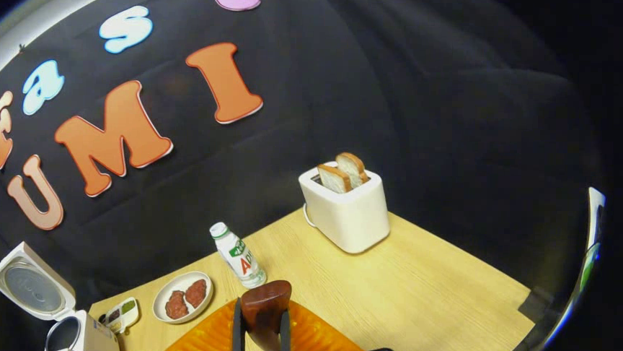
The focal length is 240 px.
Length of the straight line joining the bench at pixel [429, 280] and the point at [280, 316]? In millimetres, please. A rough figure will do. Answer: 352 millimeters.
Checking: how far is the bench at pixel [429, 280] from my camera right now? In millimetres, please. A rough figure will do. Answer: 338 millimeters.
How far does the point at [244, 164] lie from the point of view of this shot? In millimetres, please. A rough figure will do. Answer: 713 millimeters.
What's the z-distance of the point at [197, 232] from the camera? In millimetres, please. A rough figure will do. Answer: 684 millimeters.
Judging by depth only, is the point at [274, 124] nearer to the viewer than the point at [280, 316]? Answer: No.
between the point at [249, 99] and the point at [200, 313] which is further from camera Answer: The point at [249, 99].
Taking depth into account, what's the distance between the point at [249, 99] and the point at [200, 313]? In millimetres, please. A rough figure will do. Answer: 704 millimeters.
